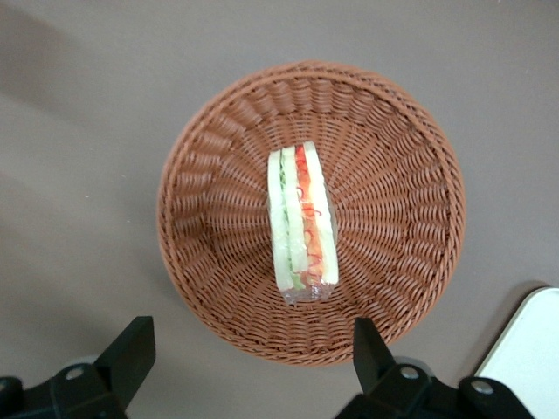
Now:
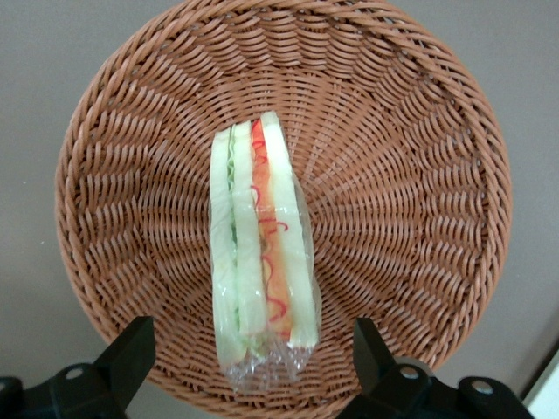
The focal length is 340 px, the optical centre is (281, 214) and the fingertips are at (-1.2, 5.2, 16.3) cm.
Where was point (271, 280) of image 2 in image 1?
[311, 243]
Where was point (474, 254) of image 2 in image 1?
[440, 248]
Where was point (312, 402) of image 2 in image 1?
[321, 350]
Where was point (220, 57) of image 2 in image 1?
[278, 103]
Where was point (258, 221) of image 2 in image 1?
[301, 209]
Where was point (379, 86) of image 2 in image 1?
[382, 131]
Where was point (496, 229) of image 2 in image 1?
[455, 230]
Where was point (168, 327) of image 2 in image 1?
[219, 289]
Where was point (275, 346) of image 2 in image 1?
[313, 282]
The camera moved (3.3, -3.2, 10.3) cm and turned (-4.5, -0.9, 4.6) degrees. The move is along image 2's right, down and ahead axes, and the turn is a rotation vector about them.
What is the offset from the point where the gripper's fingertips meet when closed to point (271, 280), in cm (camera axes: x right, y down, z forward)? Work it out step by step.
Same point in image 1: (311, 243)
Lens distortion: small
With the camera's turn undone = (311, 243) rotated by (4.5, 0.9, -4.6) degrees = (317, 214)
Parallax in y = 214 - 280 = -66 px
Pixels from centre = 214 - 214 = 0 px
Depth = (focal length * move down - pixels from centre * move ahead) / parallax = (340 * (-3.2) - 0 * 10.3) / (-66) = (-1088 - 0) / (-66) = -1088 / (-66) = 16.5 cm
Right of the camera = (x - centre x) * depth / focal length = (271 - 281) * 16.5 / 340 = -0.5 cm
Down from the camera = (y - centre y) * depth / focal length = (280 - 214) * 16.5 / 340 = 3.2 cm
From the fingertips = (right, down, depth) - fingertips = (-0.5, 3.2, 16.5) - (-1.2, 5.2, 16.3) = (0.7, -2.0, 0.2) cm
Between the fingers? no
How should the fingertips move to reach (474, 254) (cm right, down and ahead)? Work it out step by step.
Same point in image 1: (440, 248)
Lens distortion: small
With the camera's turn undone = (440, 248) rotated by (4.5, 0.9, -4.6) degrees = (447, 208)
Parallax in y = 208 - 254 = -46 px
Pixels from centre = 208 - 214 = -6 px
Depth = (focal length * move down - pixels from centre * move ahead) / parallax = (340 * (-3.2) - (-6) * 10.3) / (-46) = (-1088 - (-61.8)) / (-46) = -1026.2 / (-46) = 22.3 cm
Right of the camera = (x - centre x) * depth / focal length = (474 - 281) * 22.3 / 340 = 12.7 cm
Down from the camera = (y - centre y) * depth / focal length = (254 - 214) * 22.3 / 340 = 2.6 cm
From the fingertips = (right, down, depth) - fingertips = (12.7, 2.6, 22.3) - (-1.2, 5.2, 16.3) = (13.9, -2.6, 6.0) cm
Between the fingers? no
